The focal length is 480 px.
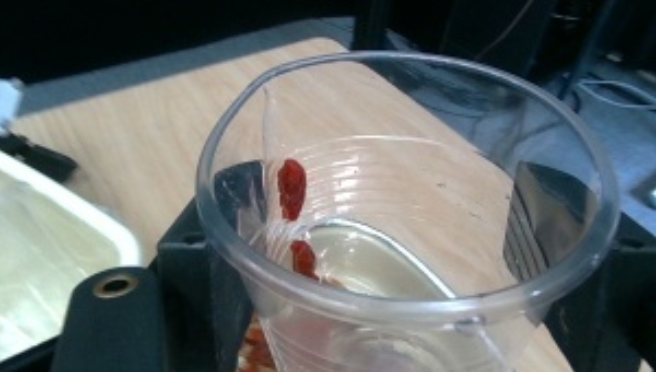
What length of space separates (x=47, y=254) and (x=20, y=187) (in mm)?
43

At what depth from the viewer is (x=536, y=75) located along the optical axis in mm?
1638

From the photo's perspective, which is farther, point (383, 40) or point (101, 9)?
point (383, 40)

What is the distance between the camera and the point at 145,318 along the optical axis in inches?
2.44

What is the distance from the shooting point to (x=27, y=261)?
0.885 ft

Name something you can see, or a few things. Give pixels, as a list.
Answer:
- clear plastic cup (392, 276)

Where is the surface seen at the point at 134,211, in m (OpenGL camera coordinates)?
(-0.170, -0.022, -0.422)

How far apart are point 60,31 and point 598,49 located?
5.087ft

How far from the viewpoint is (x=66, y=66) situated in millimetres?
1211

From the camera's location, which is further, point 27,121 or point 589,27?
point 589,27

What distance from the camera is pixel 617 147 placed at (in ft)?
5.049

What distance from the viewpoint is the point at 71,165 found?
418 millimetres

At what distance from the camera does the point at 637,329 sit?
0.241ft

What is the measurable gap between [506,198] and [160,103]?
1.554 feet

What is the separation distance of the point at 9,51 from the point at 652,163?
1845 millimetres

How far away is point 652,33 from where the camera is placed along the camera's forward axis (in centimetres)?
176.1

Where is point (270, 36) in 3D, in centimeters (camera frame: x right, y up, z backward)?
(-18.5, 48.2, -152.4)

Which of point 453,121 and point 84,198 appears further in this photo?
point 84,198
